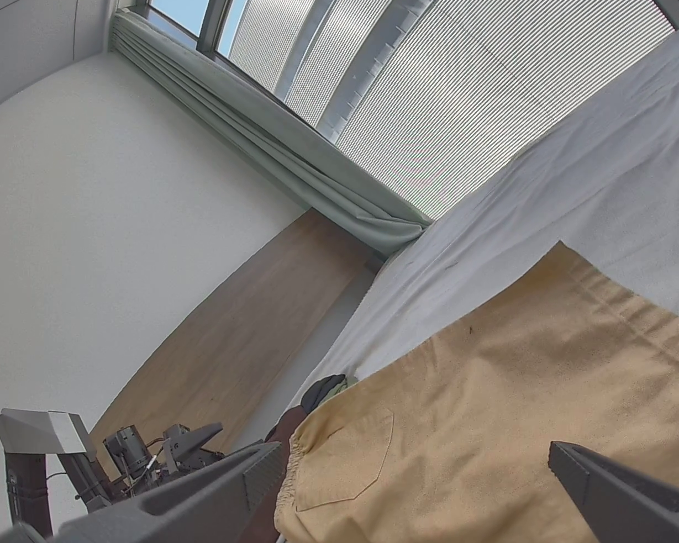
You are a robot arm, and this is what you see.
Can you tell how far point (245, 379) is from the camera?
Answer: approx. 964 mm
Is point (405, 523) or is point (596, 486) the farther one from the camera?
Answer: point (405, 523)
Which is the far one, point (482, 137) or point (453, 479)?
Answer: point (482, 137)
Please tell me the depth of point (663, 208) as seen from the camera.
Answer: approx. 148 mm
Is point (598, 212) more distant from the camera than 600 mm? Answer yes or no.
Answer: no
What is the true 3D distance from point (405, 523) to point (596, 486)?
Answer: approx. 159 mm
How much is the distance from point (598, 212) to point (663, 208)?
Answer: approx. 88 mm
